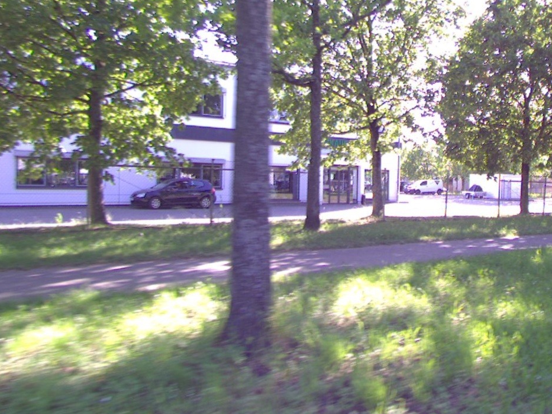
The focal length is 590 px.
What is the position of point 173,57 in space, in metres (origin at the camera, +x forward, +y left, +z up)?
(15.79, 2.59, 3.76)

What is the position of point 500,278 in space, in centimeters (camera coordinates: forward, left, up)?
(768, -306, -95)

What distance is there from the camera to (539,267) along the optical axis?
8.53 m

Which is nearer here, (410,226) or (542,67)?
(410,226)

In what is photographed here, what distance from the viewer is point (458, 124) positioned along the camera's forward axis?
967 inches

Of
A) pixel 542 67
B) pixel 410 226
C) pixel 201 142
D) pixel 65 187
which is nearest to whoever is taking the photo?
pixel 410 226

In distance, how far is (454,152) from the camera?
26.0 m

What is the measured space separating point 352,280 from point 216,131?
26900mm

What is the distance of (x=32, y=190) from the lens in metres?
29.1

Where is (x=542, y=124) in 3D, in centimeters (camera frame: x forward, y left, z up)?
(2467, -1188, 355)

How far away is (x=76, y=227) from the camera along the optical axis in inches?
557

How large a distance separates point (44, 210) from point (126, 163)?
14101mm

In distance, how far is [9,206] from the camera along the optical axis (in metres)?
28.2

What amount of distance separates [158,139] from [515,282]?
87.0 ft

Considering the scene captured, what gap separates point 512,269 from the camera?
330 inches

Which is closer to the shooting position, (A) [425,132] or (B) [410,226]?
(B) [410,226]

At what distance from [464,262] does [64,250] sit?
20.4ft

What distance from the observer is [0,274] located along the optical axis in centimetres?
825

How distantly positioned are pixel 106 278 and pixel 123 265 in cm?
111

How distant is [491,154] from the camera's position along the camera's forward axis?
24.2m

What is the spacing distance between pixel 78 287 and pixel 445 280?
4.47 m

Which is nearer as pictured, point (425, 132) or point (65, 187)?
point (425, 132)

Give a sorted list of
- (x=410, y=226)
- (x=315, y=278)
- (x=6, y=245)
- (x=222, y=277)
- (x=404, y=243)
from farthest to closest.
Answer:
(x=410, y=226) > (x=404, y=243) > (x=6, y=245) > (x=222, y=277) > (x=315, y=278)
